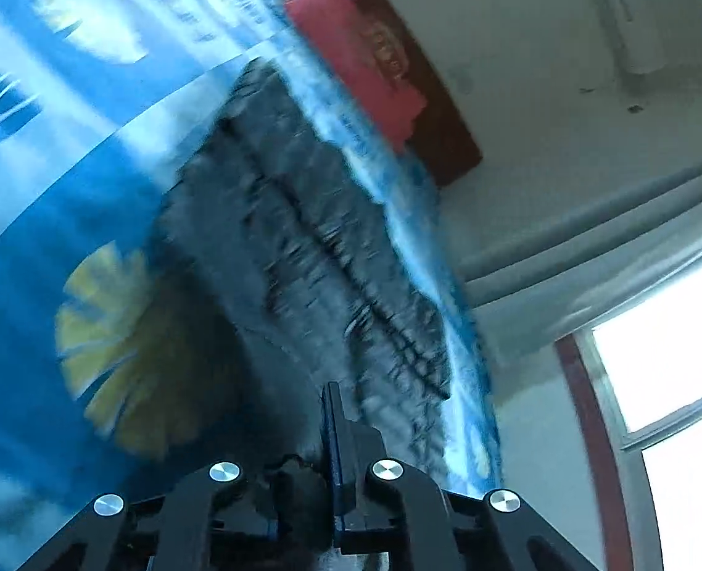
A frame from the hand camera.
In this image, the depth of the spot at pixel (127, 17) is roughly 28 centimeters.
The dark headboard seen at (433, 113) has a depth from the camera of 183 centimeters.
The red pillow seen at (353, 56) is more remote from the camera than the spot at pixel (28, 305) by 116 centimeters.
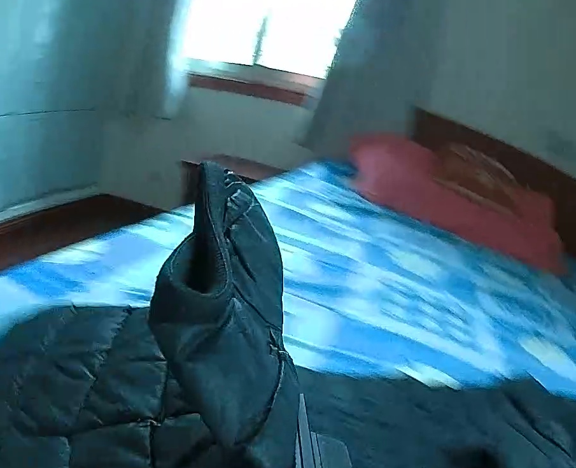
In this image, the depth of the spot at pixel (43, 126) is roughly 164 centimeters.
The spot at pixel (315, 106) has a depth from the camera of 161 centimeters.
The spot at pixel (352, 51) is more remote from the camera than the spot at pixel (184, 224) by 88 centimeters.
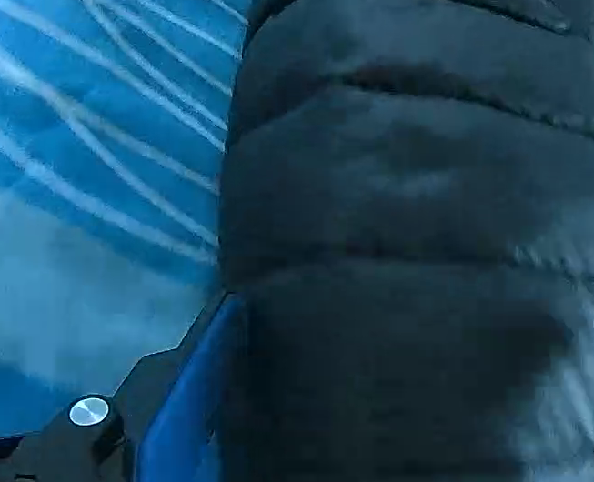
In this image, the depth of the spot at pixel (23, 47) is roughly 14 centimeters.
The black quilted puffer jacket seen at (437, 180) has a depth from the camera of 12 centimeters.
